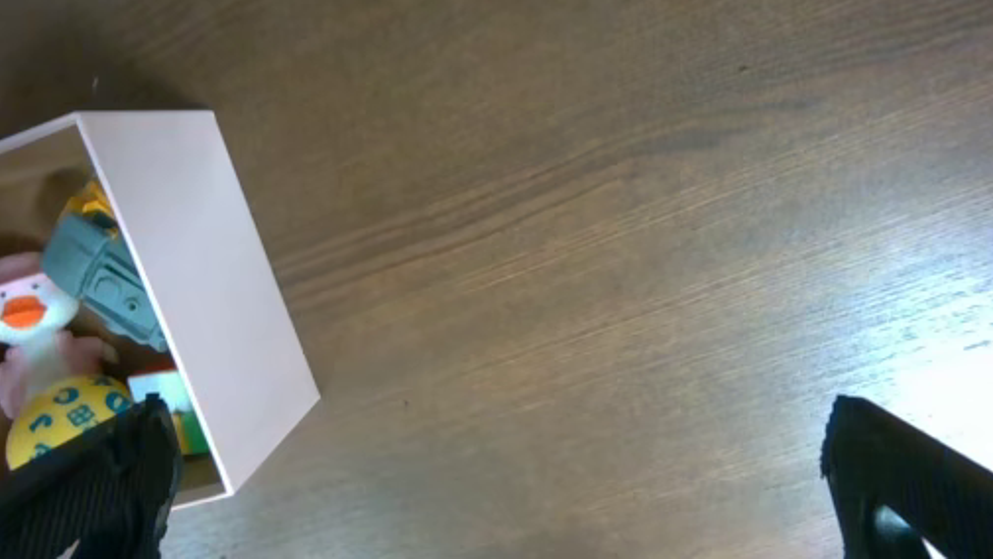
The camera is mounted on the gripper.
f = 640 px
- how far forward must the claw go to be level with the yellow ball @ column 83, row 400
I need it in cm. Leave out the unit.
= 18.7
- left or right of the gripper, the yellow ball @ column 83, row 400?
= left
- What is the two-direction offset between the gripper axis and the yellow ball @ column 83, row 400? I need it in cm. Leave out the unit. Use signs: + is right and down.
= [-21.4, 16.3]
